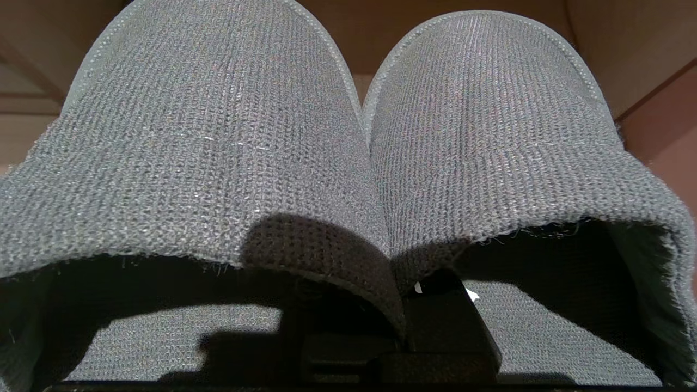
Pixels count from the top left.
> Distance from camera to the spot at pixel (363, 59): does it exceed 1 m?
no
